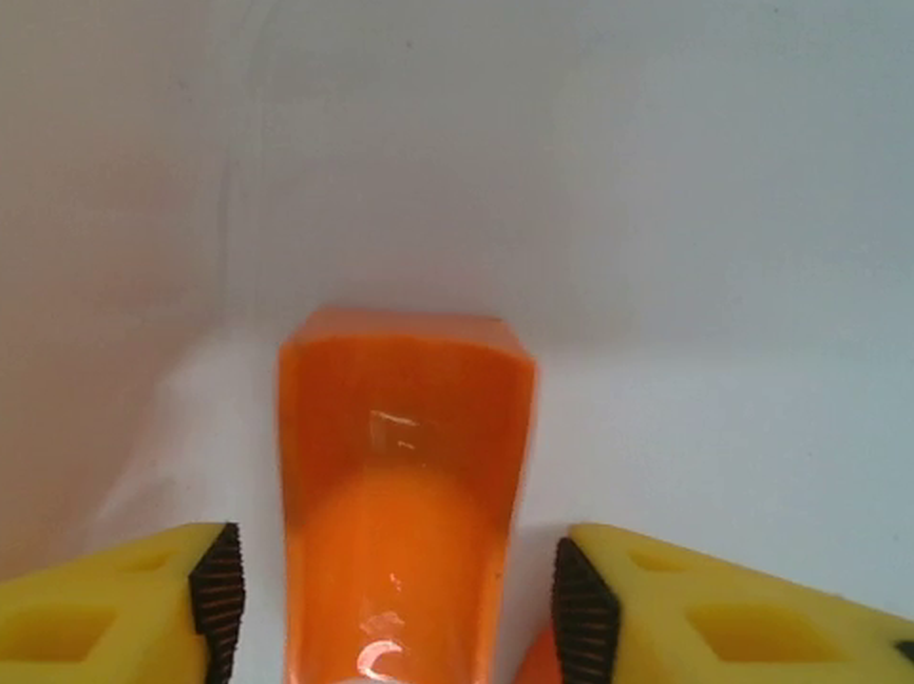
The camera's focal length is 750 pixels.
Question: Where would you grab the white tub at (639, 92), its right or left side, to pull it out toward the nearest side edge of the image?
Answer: right

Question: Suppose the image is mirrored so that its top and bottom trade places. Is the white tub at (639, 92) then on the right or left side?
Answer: right

